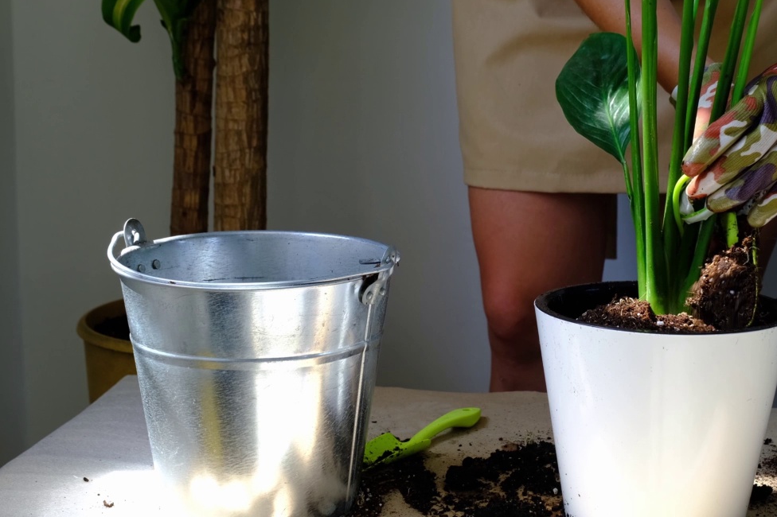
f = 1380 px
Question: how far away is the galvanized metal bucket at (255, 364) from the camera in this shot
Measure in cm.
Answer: 108.8 cm

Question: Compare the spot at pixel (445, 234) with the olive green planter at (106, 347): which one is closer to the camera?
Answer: the olive green planter at (106, 347)

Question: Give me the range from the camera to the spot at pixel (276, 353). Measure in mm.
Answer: 1090 mm

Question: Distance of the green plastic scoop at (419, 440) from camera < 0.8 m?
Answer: no

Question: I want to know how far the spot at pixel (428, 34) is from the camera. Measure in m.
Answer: 2.064 m

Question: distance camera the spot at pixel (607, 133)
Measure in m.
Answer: 1.190 m

